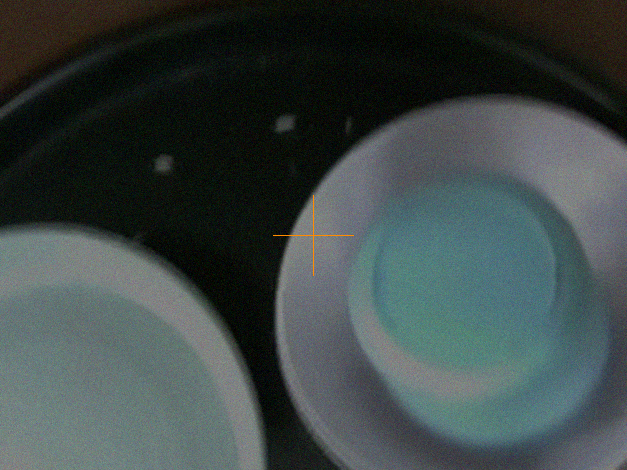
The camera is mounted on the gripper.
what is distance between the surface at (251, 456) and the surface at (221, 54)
roughly 16 cm
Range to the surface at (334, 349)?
roughly 24 cm
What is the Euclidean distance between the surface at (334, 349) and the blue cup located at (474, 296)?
roughly 7 cm
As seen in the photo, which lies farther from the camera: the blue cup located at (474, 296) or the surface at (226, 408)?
the surface at (226, 408)
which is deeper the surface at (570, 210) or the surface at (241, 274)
the surface at (241, 274)
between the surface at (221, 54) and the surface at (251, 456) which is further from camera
the surface at (221, 54)
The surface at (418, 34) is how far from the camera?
roughly 30 cm
